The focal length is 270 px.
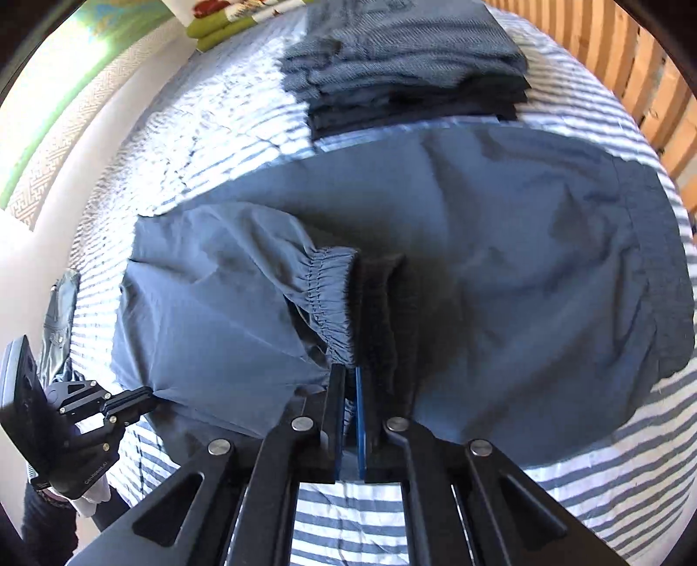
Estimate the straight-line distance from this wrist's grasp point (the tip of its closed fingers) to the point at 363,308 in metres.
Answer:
0.038

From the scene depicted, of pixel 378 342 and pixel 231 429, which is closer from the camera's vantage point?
pixel 378 342

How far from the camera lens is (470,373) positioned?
118mm

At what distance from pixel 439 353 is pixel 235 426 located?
134mm

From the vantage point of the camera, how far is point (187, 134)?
0.302 meters

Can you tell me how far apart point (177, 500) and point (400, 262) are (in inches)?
4.86

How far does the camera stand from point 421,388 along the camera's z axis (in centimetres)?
12.4

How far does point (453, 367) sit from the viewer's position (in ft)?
0.398

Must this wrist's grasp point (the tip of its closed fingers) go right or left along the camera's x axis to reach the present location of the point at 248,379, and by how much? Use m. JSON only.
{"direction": "left", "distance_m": 0.064}

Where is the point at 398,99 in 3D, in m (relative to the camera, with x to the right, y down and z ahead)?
(0.036, -0.150, 0.155)

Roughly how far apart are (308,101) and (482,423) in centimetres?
25.2

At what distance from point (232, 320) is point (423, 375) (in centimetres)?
11.8

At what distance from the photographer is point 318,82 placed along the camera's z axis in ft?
0.500

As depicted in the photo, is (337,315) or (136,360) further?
(136,360)

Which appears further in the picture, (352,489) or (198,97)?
(198,97)

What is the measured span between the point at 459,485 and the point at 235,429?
5.80 inches

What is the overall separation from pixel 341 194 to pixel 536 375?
0.150 m

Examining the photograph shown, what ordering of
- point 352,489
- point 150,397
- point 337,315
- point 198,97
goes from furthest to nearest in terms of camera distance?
1. point 198,97
2. point 150,397
3. point 352,489
4. point 337,315

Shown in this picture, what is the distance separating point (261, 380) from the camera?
15.0 centimetres

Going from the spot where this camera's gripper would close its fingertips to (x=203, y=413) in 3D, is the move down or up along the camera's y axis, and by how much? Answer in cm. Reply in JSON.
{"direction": "down", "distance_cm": 4.3}

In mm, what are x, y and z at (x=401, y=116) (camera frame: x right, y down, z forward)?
(41, -144, 171)

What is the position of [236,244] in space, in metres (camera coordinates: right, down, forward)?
(-0.079, -0.040, 0.175)

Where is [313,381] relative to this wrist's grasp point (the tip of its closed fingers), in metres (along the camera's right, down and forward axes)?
(-0.021, 0.006, 0.012)

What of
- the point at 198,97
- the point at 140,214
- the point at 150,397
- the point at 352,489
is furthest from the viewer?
the point at 198,97

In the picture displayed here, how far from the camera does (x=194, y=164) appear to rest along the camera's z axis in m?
0.259

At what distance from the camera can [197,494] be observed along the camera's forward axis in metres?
0.039

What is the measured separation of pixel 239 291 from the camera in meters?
0.162
